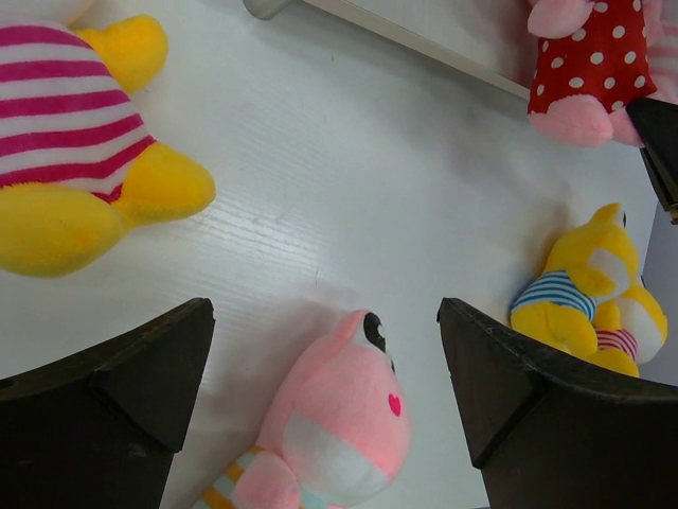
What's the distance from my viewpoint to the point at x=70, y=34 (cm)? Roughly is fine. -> 16
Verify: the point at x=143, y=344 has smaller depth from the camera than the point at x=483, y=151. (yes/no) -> yes
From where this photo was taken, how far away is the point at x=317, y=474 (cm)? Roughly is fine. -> 22
